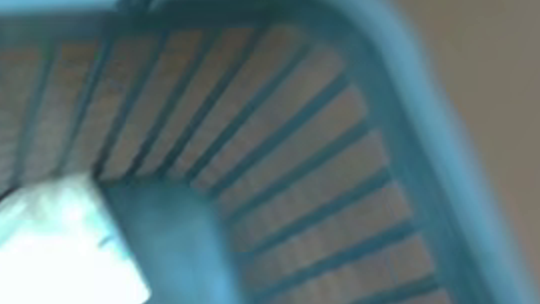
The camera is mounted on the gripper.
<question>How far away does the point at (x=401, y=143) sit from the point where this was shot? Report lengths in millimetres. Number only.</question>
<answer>426</answer>
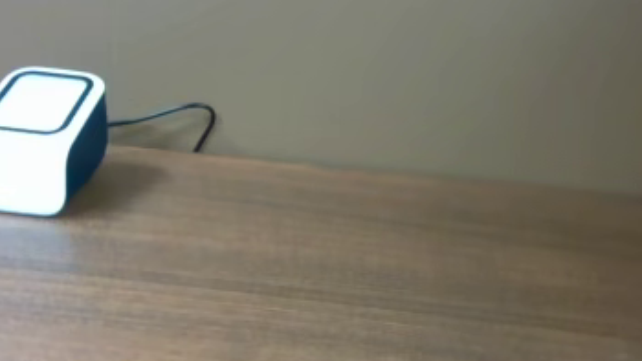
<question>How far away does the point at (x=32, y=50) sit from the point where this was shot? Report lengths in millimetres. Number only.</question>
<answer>611</answer>
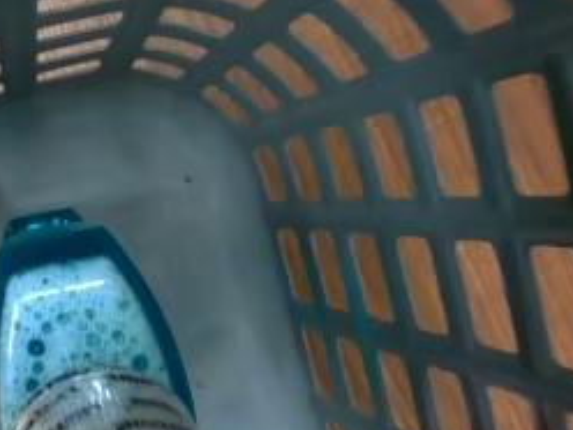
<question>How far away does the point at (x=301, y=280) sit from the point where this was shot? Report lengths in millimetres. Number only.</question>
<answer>255</answer>
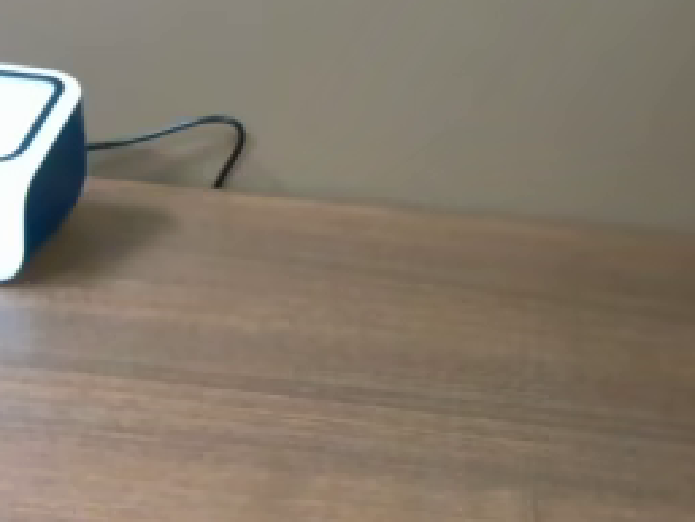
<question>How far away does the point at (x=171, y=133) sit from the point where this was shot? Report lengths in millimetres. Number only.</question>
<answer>637</answer>
